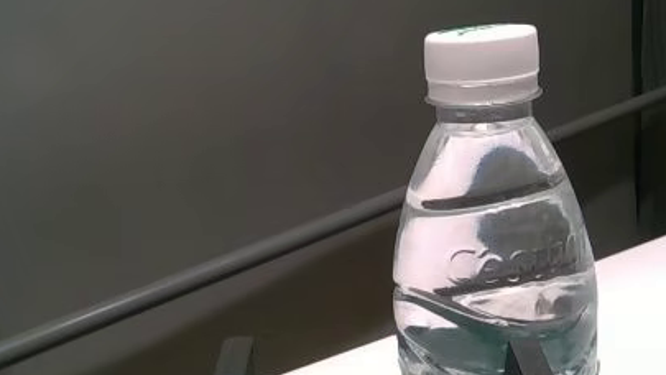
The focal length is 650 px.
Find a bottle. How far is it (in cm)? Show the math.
Position in the image: (492, 268)
Endpoints: (395, 261), (592, 261)
Span in the image = 592 - 395 = 197 px
Actual span ≈ 5.6 cm
Distance from the camera = focal length × actual span / span in the image = 650 × 5.6 / 197 = 18.5 cm
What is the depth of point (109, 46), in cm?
73.8
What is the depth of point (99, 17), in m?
0.725
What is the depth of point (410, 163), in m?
1.025
